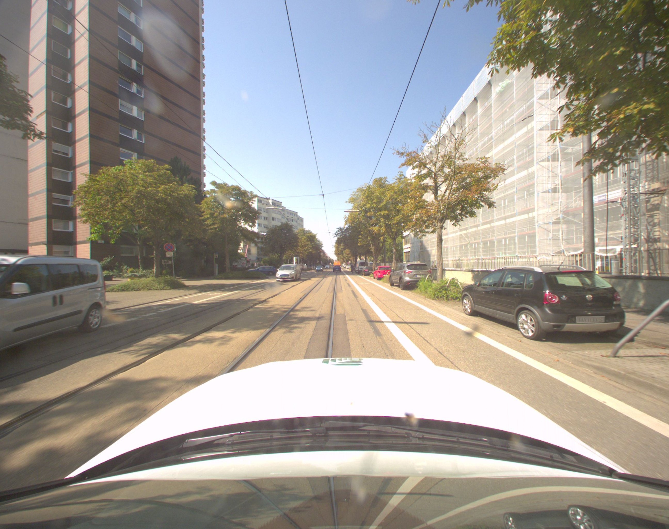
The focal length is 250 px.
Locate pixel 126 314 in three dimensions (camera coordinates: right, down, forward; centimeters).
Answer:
(-701, 169, 826)

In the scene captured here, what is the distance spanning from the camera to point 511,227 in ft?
83.8

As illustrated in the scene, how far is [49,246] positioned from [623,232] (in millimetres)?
46718

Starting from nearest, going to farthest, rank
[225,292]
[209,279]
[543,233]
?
[225,292], [543,233], [209,279]

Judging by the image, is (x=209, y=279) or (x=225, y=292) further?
(x=209, y=279)

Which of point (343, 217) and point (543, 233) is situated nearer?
point (543, 233)

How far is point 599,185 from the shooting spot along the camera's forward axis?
13963 millimetres

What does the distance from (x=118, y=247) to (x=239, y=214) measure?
14.8 metres

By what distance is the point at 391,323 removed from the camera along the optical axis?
6.47 metres

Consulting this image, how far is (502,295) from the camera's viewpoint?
6148mm

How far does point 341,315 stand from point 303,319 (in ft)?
3.98

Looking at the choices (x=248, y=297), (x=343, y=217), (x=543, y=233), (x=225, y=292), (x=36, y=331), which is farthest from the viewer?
(x=343, y=217)

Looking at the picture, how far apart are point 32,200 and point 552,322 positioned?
2145 inches

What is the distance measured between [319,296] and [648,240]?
567 inches

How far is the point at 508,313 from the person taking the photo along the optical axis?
5921 mm

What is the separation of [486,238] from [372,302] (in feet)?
75.7

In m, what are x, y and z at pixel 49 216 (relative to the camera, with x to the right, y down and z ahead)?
(-31.03, -4.90, 26.82)

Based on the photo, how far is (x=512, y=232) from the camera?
2308cm

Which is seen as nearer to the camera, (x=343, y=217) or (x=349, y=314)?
(x=349, y=314)

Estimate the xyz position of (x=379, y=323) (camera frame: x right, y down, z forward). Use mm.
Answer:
(1052, 1528, 6471)

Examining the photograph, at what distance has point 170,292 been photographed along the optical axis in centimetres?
1482

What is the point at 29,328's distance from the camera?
13.8 feet

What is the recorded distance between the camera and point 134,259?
1172 inches
